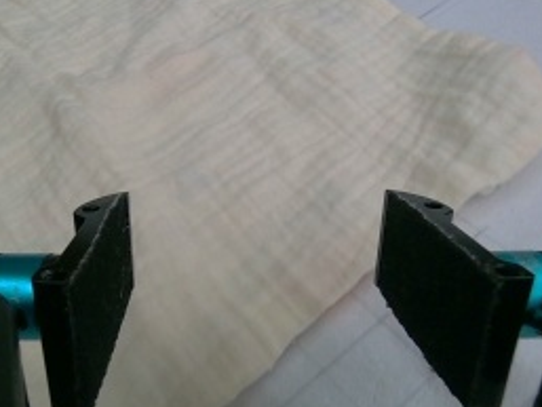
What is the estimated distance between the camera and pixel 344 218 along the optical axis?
0.16 metres

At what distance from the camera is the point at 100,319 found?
76 millimetres

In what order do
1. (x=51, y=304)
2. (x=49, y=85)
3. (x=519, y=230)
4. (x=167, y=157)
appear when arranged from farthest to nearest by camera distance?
(x=49, y=85), (x=167, y=157), (x=519, y=230), (x=51, y=304)

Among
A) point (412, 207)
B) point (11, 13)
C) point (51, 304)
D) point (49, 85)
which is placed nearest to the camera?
point (51, 304)

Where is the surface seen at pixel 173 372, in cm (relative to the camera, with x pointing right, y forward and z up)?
(-2.8, 13.1, -4.9)

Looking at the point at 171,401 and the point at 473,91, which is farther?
the point at 473,91

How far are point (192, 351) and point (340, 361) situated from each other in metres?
0.04

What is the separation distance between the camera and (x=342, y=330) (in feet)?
0.46

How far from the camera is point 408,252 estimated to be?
0.311ft

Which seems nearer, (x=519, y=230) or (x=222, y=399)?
(x=222, y=399)

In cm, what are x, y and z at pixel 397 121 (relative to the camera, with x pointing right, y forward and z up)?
(5.0, 19.3, 3.3)

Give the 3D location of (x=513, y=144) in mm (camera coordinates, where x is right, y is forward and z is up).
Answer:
(89, 184, 22)

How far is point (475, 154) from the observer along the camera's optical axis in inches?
7.12

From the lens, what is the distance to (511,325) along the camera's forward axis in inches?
2.87

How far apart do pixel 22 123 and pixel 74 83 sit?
33 mm

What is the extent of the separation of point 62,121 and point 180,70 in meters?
0.06

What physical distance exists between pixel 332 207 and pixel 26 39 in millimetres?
200

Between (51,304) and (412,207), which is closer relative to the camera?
(51,304)

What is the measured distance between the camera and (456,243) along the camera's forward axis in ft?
0.27

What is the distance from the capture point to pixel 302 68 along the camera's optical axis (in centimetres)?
21.6

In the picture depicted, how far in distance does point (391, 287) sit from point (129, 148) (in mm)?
128

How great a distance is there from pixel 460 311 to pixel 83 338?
0.199ft

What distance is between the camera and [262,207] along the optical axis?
0.17 m
